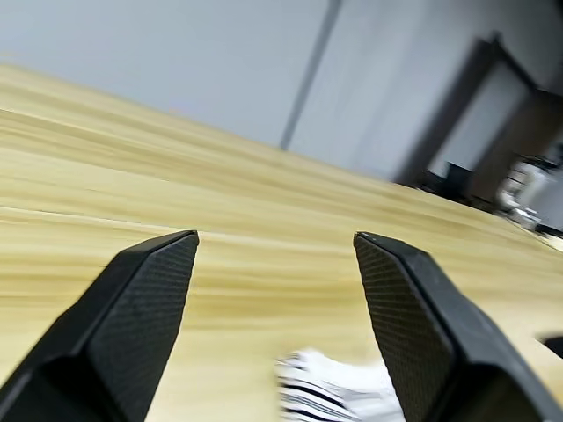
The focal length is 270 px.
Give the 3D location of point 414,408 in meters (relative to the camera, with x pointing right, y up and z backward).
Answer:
(0.030, -0.042, -0.060)

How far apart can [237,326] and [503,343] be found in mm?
238

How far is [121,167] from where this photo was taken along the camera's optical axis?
0.422 meters

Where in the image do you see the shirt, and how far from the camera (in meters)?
(334,395), 0.229 meters

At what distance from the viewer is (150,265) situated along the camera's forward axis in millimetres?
69

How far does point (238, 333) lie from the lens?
9.92 inches

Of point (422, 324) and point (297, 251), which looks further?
point (297, 251)

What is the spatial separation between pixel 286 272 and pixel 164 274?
289 millimetres

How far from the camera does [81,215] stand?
0.996ft

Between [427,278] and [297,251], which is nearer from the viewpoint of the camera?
[427,278]

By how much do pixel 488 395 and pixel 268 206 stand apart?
475mm

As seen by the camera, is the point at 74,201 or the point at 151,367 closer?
the point at 151,367

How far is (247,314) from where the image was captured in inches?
10.85

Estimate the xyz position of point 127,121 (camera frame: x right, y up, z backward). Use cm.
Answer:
(-33.9, 22.6, -58.3)

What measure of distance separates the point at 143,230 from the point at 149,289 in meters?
0.287

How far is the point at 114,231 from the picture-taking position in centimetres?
30.2

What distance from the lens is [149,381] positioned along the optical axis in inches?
2.68

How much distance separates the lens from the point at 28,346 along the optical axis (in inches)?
7.09
